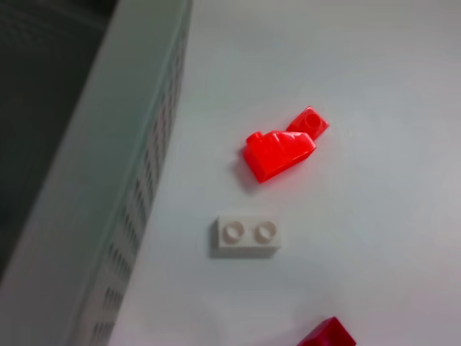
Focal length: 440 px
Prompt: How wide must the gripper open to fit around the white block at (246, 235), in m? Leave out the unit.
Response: 0.021

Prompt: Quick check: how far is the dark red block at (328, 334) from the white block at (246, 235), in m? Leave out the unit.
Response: 0.057

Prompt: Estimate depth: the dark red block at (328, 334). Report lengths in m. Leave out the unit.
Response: 0.198

